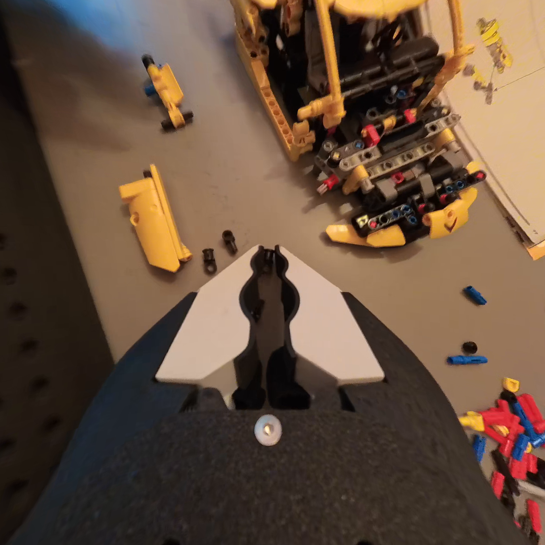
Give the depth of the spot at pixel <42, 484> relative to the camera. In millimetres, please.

117 millimetres

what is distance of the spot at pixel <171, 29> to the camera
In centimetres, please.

17.9 centimetres

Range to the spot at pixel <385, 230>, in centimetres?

14.9 centimetres

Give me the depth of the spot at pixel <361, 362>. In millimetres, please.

68 millimetres

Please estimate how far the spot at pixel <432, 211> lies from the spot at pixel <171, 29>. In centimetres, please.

23.7 centimetres

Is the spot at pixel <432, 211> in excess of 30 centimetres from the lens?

no

